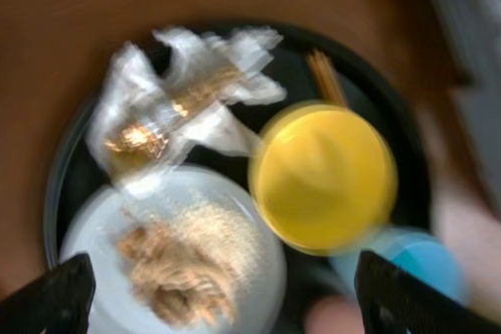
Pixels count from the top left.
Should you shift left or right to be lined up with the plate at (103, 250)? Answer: Left
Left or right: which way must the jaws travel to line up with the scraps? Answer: Left
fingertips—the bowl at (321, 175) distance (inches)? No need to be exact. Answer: 9 in
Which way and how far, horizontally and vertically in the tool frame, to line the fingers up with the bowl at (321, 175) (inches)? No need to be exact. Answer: Right 4 in, down 3 in
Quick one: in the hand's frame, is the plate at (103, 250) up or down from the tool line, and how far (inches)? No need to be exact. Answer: Down 5 in
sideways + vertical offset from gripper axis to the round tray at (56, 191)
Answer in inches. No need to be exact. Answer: Left 6 in, down 3 in
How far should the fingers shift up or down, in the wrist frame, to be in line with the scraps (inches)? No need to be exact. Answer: Down 6 in
